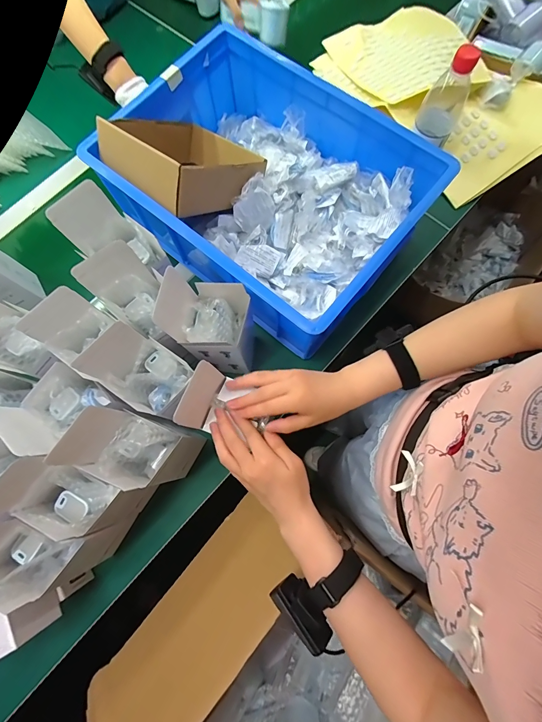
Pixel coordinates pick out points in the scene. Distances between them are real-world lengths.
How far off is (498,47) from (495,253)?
694 mm

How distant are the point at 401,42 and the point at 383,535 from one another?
870 mm

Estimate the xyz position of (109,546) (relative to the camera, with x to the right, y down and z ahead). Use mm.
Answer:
(-239, 274, 488)

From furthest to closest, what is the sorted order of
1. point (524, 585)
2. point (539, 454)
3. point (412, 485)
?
point (412, 485), point (539, 454), point (524, 585)

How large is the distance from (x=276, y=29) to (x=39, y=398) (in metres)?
0.800

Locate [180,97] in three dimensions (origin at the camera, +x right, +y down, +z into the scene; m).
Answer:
(-0.154, -0.449, 0.563)

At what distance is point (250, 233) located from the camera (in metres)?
0.582

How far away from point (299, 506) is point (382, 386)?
16.2 centimetres

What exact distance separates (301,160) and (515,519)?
0.608 metres

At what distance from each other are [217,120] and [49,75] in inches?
14.30

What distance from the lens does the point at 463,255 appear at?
119.6cm

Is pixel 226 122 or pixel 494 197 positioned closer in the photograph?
pixel 226 122

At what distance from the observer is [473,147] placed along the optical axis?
2.025 ft

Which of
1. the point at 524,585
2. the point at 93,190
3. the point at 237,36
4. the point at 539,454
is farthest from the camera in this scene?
the point at 237,36

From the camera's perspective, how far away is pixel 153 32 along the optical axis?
77.6 centimetres

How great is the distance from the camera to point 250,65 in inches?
22.31

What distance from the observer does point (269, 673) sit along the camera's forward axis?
0.717 metres

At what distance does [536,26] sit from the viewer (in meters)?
0.621

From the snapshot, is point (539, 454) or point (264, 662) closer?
point (539, 454)

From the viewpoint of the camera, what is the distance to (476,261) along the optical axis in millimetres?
1201

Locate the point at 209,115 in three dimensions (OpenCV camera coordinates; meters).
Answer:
(-0.117, -0.471, 0.632)

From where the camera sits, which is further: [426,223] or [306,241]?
[426,223]

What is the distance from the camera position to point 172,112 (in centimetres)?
57.1
